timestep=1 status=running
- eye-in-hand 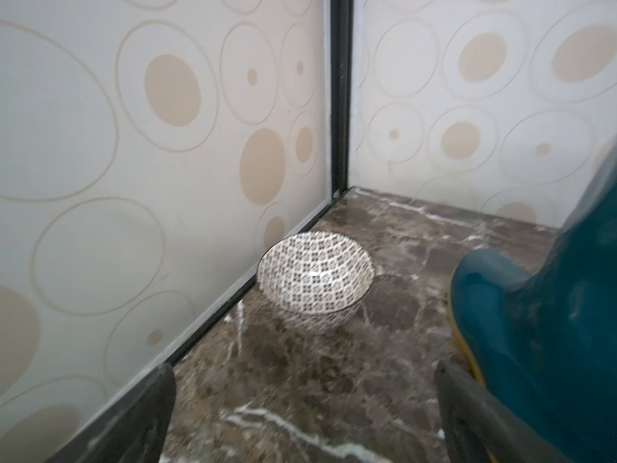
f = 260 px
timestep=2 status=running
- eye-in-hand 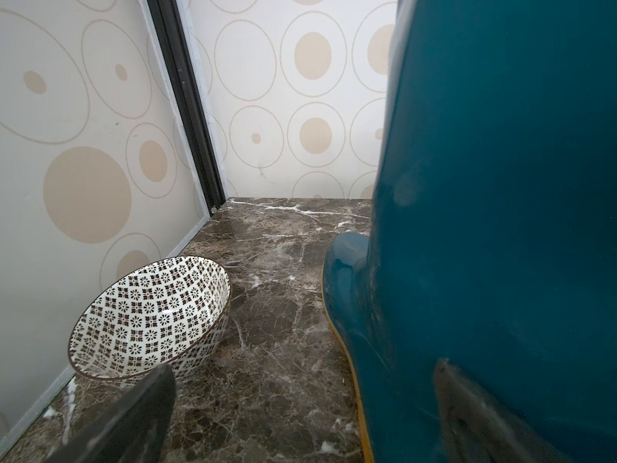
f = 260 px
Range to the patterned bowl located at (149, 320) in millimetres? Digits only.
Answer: 245
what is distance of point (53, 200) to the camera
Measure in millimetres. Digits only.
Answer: 263
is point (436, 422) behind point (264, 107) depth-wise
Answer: no
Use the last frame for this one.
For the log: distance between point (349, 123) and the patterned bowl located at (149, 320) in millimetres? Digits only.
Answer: 389
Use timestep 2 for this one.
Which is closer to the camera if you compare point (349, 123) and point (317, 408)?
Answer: point (317, 408)
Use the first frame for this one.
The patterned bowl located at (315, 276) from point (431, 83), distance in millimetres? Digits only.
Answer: 359
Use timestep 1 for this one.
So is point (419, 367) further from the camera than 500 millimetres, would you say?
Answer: no
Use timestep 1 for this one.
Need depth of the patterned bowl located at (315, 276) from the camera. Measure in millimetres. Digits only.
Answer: 315
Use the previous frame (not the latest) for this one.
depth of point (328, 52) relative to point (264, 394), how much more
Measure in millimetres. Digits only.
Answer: 228
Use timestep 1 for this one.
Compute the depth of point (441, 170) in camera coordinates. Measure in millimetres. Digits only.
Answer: 482
